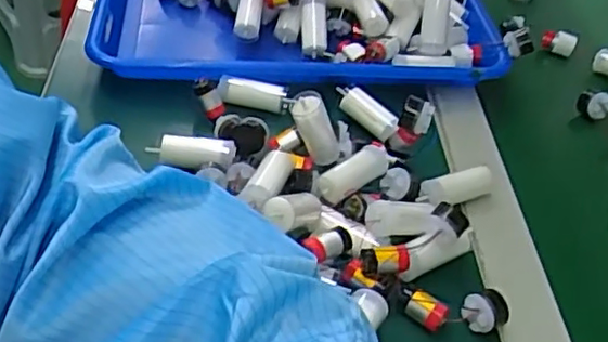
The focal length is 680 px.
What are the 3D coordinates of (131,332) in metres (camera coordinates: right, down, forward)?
(-0.064, 0.060, 0.256)

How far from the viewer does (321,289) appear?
10.08 inches

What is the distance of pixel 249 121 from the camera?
1.503 ft

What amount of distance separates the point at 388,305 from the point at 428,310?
0.025 metres

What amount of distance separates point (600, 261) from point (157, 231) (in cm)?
100.8

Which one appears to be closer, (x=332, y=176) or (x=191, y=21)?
(x=332, y=176)

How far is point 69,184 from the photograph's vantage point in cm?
27.9

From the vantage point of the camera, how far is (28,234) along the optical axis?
0.924 feet

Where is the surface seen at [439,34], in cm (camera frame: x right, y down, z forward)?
(11.5, -11.6, 57.9)

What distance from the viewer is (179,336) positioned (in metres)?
0.254

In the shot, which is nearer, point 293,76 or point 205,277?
point 205,277

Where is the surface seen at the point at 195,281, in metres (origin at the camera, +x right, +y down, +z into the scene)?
(-0.040, 0.041, 0.251)

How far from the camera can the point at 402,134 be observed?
0.450 meters

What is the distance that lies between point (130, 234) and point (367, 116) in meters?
0.250

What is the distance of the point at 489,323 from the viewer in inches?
14.97

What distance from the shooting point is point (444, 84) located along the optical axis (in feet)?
1.789

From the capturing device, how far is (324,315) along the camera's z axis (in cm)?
25.5

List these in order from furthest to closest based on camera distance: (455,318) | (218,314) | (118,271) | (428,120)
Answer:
(428,120) → (455,318) → (118,271) → (218,314)

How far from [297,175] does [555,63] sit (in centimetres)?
32.4

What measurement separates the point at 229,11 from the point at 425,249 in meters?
0.296

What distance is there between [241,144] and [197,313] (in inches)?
8.89

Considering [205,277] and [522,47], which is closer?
[205,277]

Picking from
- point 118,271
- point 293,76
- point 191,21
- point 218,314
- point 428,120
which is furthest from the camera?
point 191,21
